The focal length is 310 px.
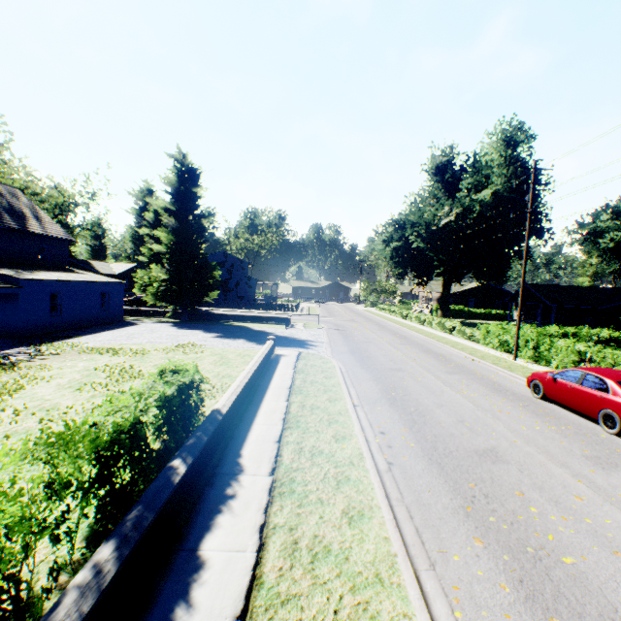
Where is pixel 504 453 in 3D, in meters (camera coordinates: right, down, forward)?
(4.79, 3.54, 7.68)

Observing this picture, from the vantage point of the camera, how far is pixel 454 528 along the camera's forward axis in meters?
5.12

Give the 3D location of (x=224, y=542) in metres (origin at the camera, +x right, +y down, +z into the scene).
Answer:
(-1.23, 3.33, 4.45)

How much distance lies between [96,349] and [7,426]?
900cm

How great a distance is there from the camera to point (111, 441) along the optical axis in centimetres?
419

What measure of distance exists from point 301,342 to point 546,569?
17.7 meters

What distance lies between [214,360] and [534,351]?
18.4 m

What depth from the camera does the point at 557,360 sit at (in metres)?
16.6

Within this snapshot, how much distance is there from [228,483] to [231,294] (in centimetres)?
4837

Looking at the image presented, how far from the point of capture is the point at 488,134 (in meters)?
31.2

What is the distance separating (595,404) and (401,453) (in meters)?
7.10

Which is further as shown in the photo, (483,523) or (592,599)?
(483,523)

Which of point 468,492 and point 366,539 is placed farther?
point 468,492

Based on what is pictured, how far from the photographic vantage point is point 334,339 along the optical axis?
2398 centimetres

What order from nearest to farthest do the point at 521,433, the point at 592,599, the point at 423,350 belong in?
the point at 592,599
the point at 521,433
the point at 423,350

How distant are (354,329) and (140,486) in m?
26.7

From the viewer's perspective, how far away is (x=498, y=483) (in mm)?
6414

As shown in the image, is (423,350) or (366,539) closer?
(366,539)

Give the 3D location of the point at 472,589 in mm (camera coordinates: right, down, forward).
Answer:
(2118, 3657, 4070)

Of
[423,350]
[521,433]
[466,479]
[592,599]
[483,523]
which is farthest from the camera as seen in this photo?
[423,350]

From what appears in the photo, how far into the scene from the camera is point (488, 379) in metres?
14.6

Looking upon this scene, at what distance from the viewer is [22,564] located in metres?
3.37

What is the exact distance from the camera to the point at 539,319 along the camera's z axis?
1364 inches
